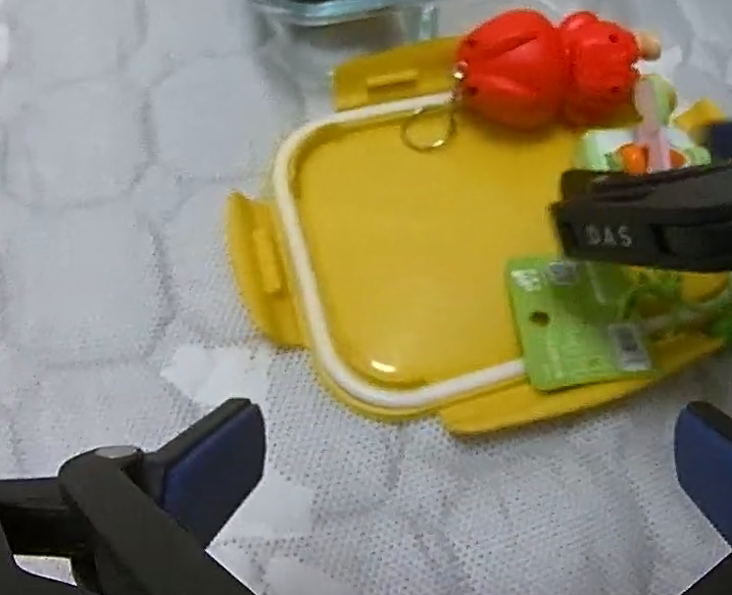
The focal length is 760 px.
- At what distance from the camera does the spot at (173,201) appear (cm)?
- Around 31.3 cm.
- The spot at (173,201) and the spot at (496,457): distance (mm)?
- The distance is about 166 mm.
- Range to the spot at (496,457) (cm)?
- It's roughly 26.9 cm from the lens.
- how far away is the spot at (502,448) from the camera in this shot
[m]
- It's about 0.271 m away.
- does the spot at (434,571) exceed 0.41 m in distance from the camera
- Nope
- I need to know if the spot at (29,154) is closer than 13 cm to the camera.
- Nope
